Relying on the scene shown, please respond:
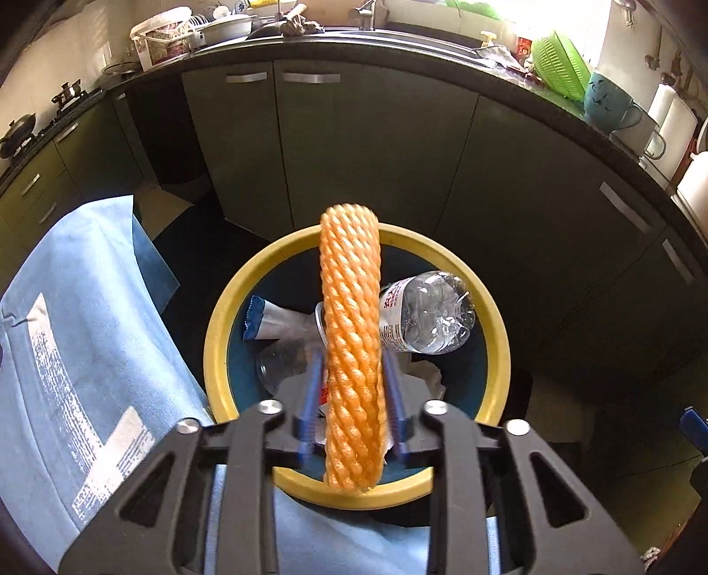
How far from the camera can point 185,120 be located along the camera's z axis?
0.65 m

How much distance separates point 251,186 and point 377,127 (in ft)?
1.68

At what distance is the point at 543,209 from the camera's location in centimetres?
37.0

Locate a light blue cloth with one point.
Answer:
(79, 332)

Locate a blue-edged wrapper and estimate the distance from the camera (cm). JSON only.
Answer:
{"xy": [265, 316], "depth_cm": 22.7}

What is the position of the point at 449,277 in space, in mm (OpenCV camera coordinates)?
(73, -10, 194)

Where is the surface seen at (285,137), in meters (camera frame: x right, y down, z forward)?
(-0.156, -0.357, 0.553)

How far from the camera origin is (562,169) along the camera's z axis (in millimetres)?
298

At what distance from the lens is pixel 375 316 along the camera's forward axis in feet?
0.42

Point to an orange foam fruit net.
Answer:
(351, 345)

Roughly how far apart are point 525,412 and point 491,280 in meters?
0.56

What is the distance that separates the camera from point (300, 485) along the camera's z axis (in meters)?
0.12

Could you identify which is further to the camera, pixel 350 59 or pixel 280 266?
pixel 350 59

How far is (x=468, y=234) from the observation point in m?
0.51

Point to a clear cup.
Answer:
(277, 364)

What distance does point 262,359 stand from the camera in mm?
241

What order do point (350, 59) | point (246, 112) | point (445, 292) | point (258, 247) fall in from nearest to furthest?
point (445, 292) < point (350, 59) < point (246, 112) < point (258, 247)

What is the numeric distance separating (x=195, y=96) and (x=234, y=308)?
2.518 ft

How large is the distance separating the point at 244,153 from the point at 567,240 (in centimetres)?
81.5

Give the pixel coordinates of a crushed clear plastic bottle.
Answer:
(427,314)

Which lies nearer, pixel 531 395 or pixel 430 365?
pixel 430 365

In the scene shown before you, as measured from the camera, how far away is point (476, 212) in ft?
1.51
